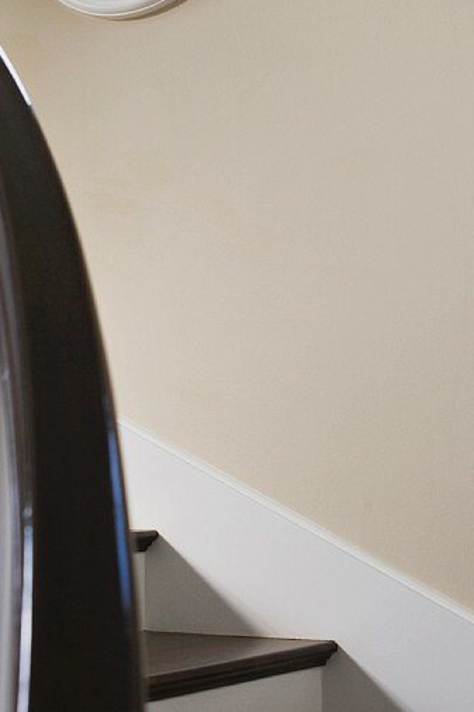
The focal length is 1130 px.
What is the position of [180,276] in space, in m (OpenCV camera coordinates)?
(-0.12, -0.17, 2.37)

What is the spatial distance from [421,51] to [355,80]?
0.14 meters

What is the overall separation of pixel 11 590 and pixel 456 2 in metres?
1.67

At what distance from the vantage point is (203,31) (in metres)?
2.42

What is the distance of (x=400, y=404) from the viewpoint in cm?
208

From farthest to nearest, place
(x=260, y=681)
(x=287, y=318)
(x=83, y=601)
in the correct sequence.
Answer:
1. (x=287, y=318)
2. (x=260, y=681)
3. (x=83, y=601)

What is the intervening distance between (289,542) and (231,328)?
1.47 feet

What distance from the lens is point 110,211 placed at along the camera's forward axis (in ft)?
8.15

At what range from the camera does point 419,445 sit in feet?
6.74

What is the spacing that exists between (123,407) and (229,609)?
1.64 feet

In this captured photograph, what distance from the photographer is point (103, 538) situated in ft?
2.21

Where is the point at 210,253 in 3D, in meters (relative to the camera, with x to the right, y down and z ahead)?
(-0.06, -0.21, 2.34)

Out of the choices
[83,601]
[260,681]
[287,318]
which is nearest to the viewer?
[83,601]

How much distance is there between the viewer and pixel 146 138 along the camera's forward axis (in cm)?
247

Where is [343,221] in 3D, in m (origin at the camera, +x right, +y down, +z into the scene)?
(0.20, -0.26, 2.18)

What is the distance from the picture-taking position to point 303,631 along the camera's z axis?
207 centimetres

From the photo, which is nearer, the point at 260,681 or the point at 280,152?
the point at 260,681

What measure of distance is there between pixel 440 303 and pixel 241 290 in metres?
0.43

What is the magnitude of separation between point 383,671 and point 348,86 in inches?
42.9

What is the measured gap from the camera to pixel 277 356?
87.8 inches

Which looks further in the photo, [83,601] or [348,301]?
[348,301]

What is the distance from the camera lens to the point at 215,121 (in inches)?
93.3

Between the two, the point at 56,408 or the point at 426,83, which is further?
the point at 426,83
